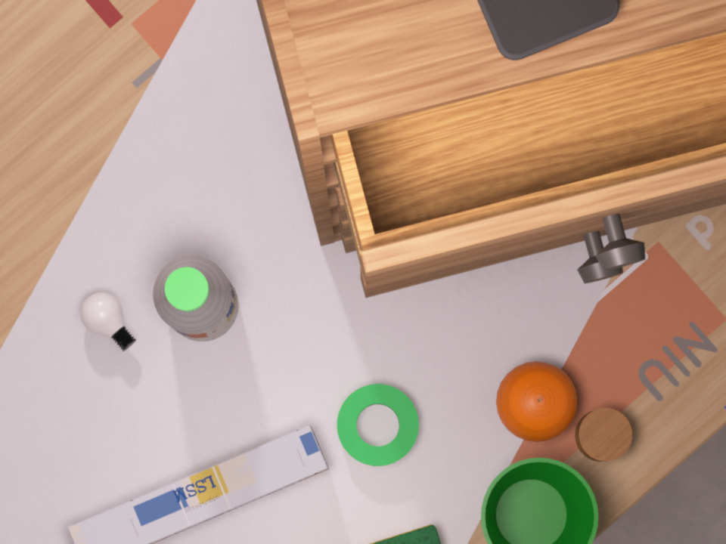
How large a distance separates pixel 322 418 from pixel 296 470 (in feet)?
0.21

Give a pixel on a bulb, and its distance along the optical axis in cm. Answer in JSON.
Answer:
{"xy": [106, 319], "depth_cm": 170.6}

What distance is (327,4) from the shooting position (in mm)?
1208

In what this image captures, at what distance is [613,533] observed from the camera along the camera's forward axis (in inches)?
101.75

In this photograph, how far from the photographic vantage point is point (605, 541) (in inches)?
101.72

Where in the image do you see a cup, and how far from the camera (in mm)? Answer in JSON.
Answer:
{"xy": [539, 505], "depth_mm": 1719}

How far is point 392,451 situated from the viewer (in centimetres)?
170.7

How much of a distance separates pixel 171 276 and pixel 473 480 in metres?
0.30

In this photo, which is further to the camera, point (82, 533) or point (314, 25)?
point (82, 533)

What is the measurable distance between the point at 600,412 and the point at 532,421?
55 mm

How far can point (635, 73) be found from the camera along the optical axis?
1.31 metres

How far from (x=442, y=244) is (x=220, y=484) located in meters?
0.52

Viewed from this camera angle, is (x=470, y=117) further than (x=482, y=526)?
No

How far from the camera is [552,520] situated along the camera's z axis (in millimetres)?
1718

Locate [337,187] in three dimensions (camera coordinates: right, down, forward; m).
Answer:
(-0.016, -0.053, 1.426)

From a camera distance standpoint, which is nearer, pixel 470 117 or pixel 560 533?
pixel 470 117

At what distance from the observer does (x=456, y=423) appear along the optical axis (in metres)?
1.73

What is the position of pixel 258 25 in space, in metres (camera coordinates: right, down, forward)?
(-0.080, -0.190, 1.756)

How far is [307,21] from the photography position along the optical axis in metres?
1.21
